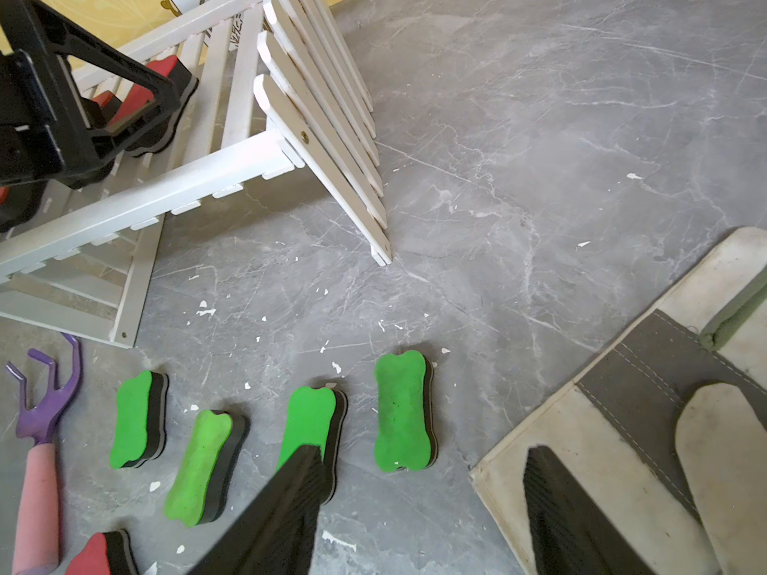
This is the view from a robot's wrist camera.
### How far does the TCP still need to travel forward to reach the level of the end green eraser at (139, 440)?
Something like 13.6 cm.

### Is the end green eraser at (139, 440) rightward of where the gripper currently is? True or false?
False.

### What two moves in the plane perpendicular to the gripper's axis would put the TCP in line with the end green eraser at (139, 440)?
Shift 23.2 cm to the left and 16.5 cm down.

